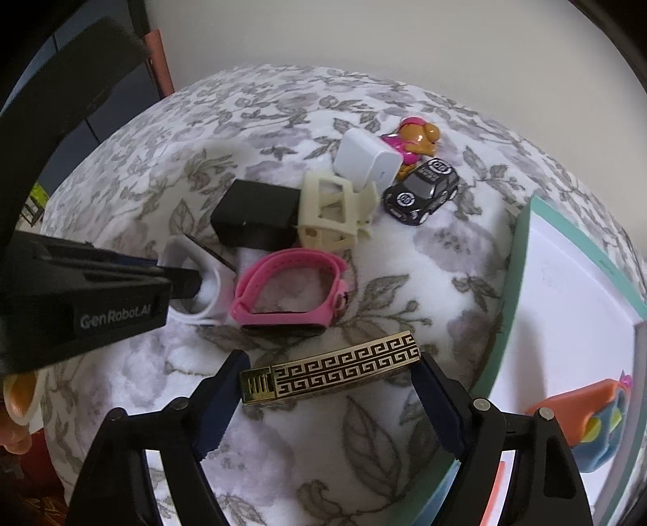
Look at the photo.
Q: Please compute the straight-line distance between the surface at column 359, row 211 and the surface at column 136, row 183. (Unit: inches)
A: 11.0 inches.
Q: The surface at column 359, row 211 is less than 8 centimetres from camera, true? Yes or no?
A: No.
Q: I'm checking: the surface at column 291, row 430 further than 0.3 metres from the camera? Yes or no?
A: No.
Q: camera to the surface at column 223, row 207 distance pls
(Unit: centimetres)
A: 14.3 centimetres.
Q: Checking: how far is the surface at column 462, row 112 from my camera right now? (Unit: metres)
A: 0.264 metres.
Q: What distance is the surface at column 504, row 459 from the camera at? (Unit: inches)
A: 3.5 inches.
